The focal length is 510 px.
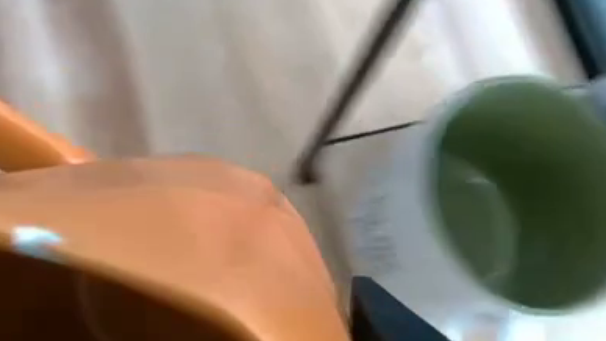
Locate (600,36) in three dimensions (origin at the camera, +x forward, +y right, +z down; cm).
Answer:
(38.9, 21.9, -9.8)

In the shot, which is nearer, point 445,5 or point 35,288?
point 35,288

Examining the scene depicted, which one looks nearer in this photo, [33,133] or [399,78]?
[33,133]

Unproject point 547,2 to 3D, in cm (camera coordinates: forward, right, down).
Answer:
(40.9, 18.8, -12.9)

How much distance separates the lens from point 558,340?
0.273 m

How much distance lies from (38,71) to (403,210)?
0.235m

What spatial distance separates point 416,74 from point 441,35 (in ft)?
0.131

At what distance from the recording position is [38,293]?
0.378 ft

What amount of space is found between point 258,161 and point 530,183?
0.153 meters

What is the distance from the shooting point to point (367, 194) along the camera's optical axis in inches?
9.09

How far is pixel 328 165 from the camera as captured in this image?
0.275 m

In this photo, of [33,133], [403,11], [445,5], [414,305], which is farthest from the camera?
[445,5]

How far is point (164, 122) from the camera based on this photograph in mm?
308

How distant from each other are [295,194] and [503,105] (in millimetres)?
137

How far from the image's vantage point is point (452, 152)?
26.1 cm

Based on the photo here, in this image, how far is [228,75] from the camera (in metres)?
0.328

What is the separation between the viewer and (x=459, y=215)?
0.874 feet
